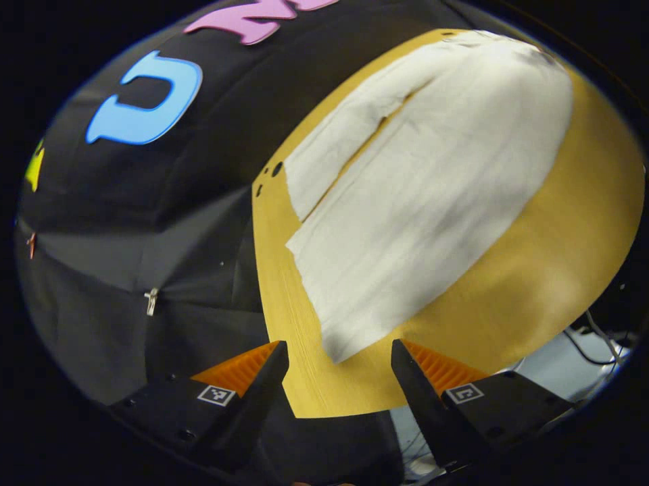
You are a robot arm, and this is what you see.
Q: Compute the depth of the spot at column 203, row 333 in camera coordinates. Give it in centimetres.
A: 58.5 cm
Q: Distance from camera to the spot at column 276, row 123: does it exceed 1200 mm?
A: no
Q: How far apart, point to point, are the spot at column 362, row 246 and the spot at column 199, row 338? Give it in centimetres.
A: 65.1 cm
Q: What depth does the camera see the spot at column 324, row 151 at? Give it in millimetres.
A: 403 mm
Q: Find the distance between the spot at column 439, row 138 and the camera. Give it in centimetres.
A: 22.2 cm
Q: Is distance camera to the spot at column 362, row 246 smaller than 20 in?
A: yes
